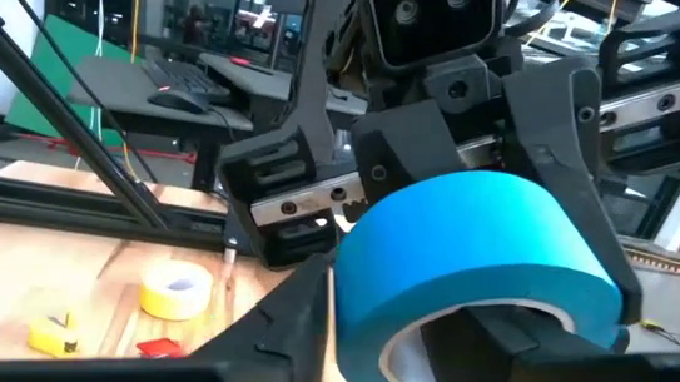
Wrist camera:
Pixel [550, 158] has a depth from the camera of 114 mm.
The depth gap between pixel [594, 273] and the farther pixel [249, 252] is 418 mm.
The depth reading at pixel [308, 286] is 83 mm.
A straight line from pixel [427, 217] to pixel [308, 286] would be 28 mm long.
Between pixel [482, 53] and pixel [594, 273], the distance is 106 mm.
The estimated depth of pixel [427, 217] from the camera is 82 mm.
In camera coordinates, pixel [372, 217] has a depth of 92 mm.
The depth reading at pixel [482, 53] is 154 mm.
